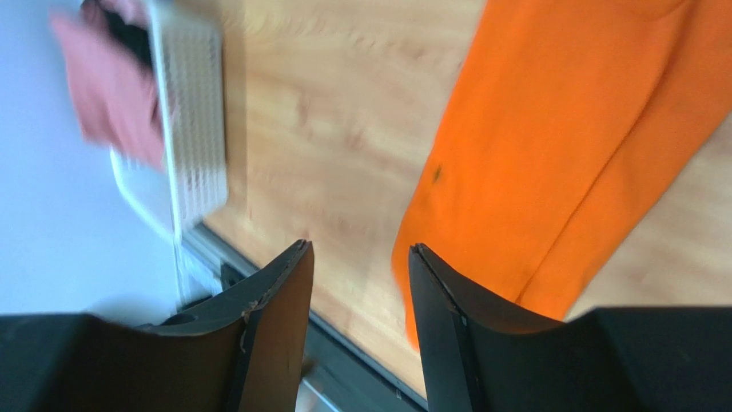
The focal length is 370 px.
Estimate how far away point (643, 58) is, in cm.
22.3
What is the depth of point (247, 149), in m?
0.542
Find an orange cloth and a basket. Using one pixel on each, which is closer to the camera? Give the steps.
Orange cloth: pixel (591, 102), depth ≈ 24.6 cm
Basket: pixel (174, 196), depth ≈ 51.8 cm
Depths: 24.6 < 51.8
Closer to the camera: orange cloth
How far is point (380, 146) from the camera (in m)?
0.379
